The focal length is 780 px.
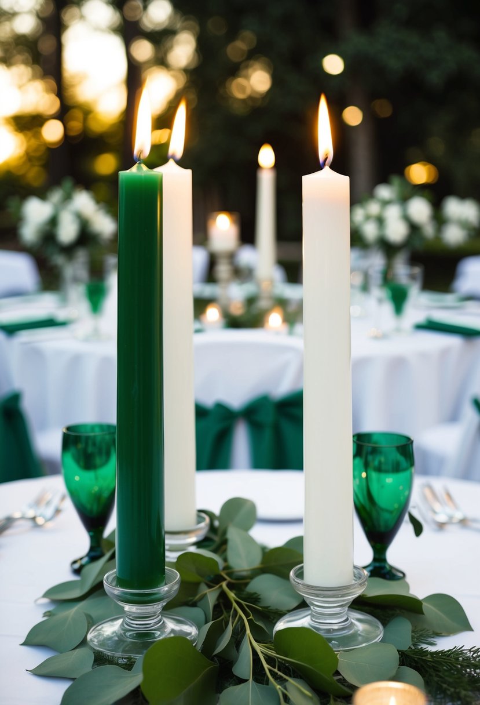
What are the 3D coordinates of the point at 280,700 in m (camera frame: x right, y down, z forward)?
(0.03, 0.28, 0.62)

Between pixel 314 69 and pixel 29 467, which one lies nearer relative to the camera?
pixel 29 467

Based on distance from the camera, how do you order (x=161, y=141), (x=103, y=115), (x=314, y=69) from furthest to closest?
1. (x=103, y=115)
2. (x=314, y=69)
3. (x=161, y=141)

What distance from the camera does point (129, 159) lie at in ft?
43.0

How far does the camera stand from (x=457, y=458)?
7.90 feet

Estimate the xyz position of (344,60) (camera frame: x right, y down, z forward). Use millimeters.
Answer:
(1636, -4576, 12289)

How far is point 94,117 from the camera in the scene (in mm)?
21094

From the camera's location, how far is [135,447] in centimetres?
70

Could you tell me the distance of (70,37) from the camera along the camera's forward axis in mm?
15766

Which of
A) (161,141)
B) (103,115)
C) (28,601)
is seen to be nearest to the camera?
(28,601)

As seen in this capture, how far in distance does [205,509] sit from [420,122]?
14.2 meters

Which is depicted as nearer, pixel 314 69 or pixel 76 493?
pixel 76 493

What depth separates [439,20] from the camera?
13469 mm

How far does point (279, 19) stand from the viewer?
13203 mm

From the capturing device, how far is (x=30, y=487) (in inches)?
52.4

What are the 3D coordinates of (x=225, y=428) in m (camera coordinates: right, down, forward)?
(-0.04, 0.22, 2.22)

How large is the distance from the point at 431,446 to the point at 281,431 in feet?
2.01

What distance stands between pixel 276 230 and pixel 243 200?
1506 millimetres

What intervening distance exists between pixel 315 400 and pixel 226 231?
2.64 meters

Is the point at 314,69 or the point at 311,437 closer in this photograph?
the point at 311,437

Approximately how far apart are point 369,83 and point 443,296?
10.4m

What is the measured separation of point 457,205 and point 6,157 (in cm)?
1840

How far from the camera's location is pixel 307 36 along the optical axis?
1355cm
